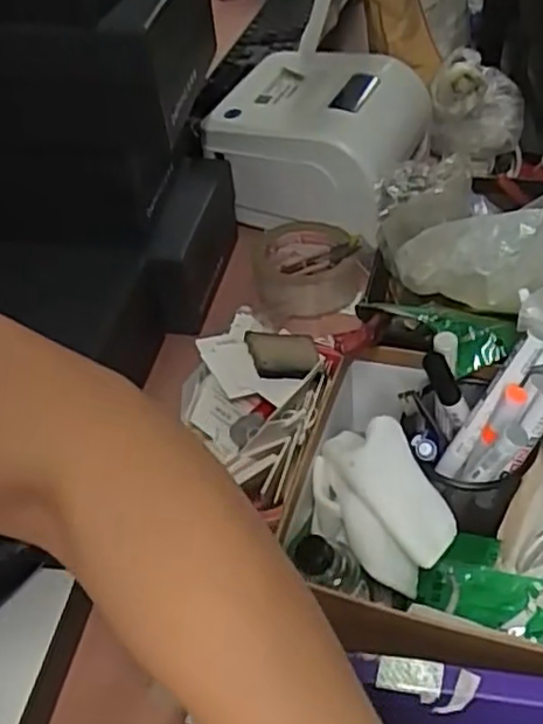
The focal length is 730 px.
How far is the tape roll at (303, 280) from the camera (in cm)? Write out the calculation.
Opposite edges: (253, 270), (367, 270)
Real size ≈ 11.1 cm
Size in the image = 367 − 253 = 114 px
Distance from the camera = focal length × real size / size in the image = 730 × 11.1 / 114 = 71.1 cm
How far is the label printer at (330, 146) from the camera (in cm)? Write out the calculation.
Opposite edges: (201, 126), (429, 126)
Real size ≈ 24.0 cm
Size in the image = 429 − 201 = 228 px
Distance from the camera = focal length × real size / size in the image = 730 × 24.0 / 228 = 76.8 cm
